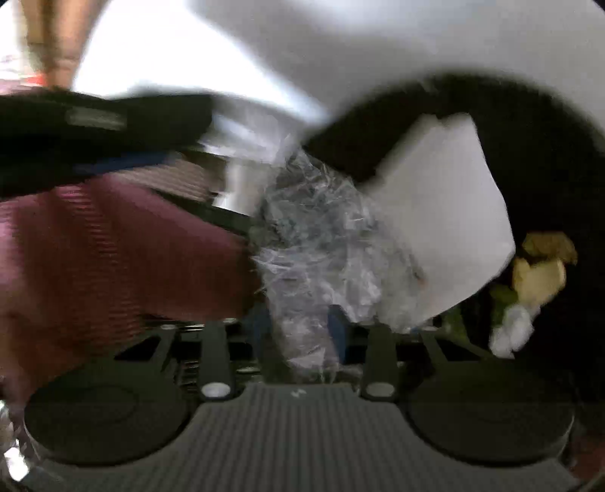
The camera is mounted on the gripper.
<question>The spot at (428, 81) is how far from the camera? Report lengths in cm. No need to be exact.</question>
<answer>17 centimetres</answer>
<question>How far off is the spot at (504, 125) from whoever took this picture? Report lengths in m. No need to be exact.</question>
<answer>0.15 metres</answer>
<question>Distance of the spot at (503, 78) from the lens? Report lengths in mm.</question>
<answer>125 millimetres</answer>
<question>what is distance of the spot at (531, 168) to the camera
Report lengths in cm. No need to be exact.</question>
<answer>15 centimetres</answer>
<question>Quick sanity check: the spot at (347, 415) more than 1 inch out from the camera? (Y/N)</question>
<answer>Y</answer>
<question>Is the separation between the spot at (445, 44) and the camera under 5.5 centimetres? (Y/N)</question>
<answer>N</answer>
